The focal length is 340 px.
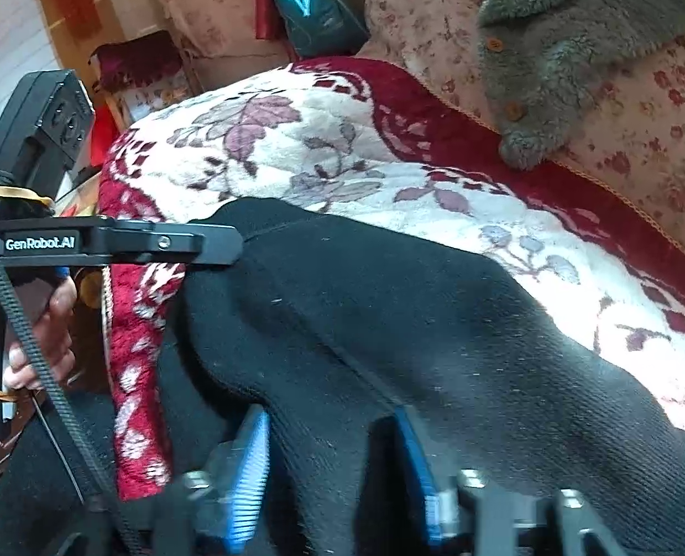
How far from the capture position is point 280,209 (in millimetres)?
194

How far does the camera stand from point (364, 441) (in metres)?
0.106

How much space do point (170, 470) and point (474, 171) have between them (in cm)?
39.9

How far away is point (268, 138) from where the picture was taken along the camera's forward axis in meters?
0.390

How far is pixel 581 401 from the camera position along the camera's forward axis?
8.9 centimetres

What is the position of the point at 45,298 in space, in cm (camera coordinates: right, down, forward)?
(-15.9, 0.4, 13.1)

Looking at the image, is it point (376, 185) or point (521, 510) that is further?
point (376, 185)

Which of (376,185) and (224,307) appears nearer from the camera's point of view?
(224,307)

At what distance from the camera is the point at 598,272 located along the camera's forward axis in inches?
7.46

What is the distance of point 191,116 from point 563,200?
48.8 centimetres

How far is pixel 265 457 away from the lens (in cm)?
9.2

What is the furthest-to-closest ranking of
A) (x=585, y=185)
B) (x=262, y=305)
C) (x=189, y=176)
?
(x=189, y=176), (x=585, y=185), (x=262, y=305)

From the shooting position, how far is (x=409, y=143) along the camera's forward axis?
42.3 cm

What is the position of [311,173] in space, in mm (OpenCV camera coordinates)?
(-36, -127, 399)

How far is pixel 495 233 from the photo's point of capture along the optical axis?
8.72 inches

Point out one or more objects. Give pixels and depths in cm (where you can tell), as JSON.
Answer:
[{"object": "grey fleece garment", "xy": [573, 41]}, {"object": "black pants", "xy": [435, 323], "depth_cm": 12.9}]

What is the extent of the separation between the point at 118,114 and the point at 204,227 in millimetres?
1249

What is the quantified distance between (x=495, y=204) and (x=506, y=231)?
64 mm
